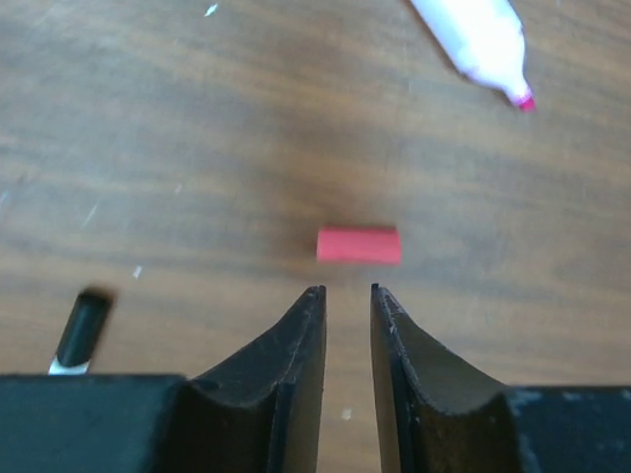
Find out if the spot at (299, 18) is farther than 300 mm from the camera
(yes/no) no
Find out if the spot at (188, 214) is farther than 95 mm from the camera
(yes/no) yes
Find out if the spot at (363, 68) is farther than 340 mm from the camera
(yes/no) no
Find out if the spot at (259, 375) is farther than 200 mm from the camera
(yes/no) no
